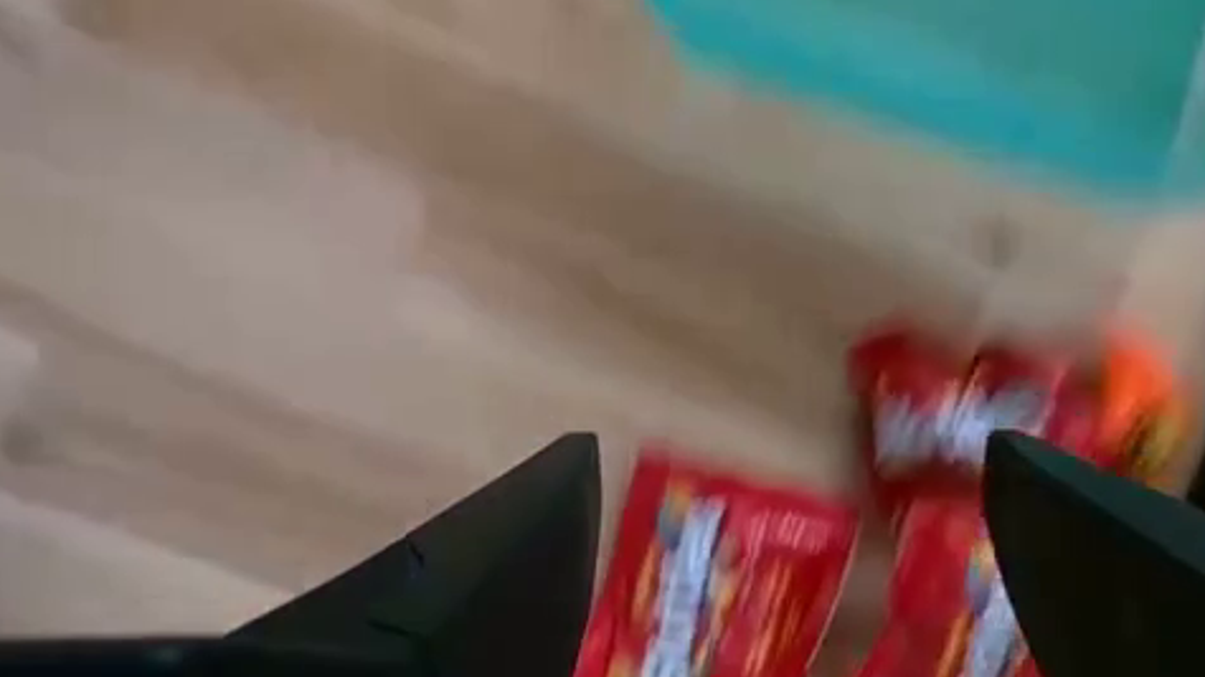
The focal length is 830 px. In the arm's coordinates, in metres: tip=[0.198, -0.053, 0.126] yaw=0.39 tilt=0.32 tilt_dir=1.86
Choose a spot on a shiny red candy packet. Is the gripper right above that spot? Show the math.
Shiny red candy packet: pixel (724, 579)
Where the gripper would land: (745, 368)
Offset right in the image ≈ -0.006 m
Offset up in the image ≈ -0.061 m
Image right, in the arm's axes = (cos(yaw), sin(yaw)) = (cos(0.39), sin(0.39)) = (0.925, 0.380)
Image up, in the arm's axes = (-sin(yaw), cos(yaw)) = (-0.380, 0.925)
Move = offset right × image right + offset up × image up = -0.006 × (0.925, 0.380) + (-0.061) × (-0.380, 0.925) = (0.018, -0.059) m
New position = tip + move = (0.198, -0.053) + (0.018, -0.059) = (0.216, -0.112) m
Length of the move = √(0.018² + (-0.059)²) = 0.062 m
Lined up (within 0.02 m)? 0.062 ≥ 0.02, so no
